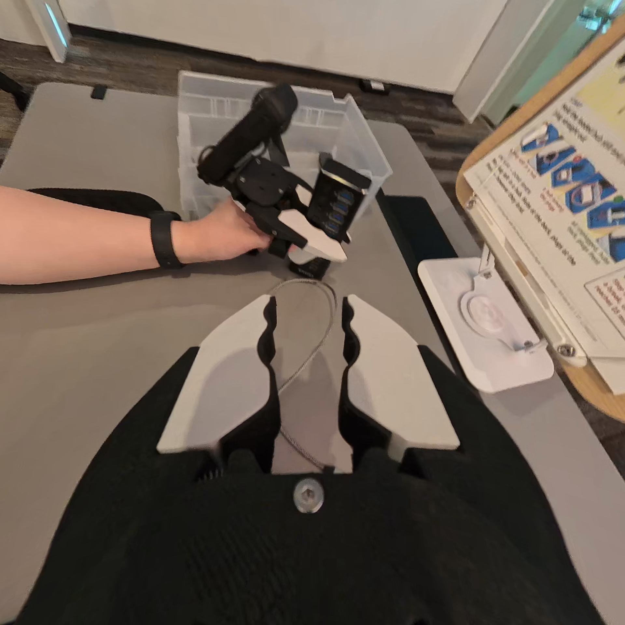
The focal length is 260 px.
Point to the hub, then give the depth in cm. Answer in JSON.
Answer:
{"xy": [338, 199], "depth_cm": 25.7}

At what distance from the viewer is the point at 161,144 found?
45.4 cm

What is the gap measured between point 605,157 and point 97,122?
68.8cm

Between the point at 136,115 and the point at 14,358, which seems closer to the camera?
the point at 14,358

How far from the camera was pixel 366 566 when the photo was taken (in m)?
0.04

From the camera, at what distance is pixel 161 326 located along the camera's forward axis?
0.31 metres

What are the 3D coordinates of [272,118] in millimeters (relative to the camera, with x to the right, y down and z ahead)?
(-33, -160, 216)

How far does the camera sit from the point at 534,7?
6.728 ft

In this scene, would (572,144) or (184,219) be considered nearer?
(572,144)

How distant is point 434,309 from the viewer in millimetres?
415

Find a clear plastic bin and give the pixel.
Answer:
[355,135]

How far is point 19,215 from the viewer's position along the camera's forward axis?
0.801 feet

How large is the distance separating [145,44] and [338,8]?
1.50 m

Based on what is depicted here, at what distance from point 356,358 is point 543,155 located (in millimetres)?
348

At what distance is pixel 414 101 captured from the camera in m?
2.59

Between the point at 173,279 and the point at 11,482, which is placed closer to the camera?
the point at 11,482

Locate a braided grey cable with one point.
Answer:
(314, 352)

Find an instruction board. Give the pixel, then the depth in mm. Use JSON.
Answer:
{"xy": [558, 219], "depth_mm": 263}

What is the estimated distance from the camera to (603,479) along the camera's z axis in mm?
340

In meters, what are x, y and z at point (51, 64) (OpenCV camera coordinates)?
(-1.635, -1.553, 1.641)
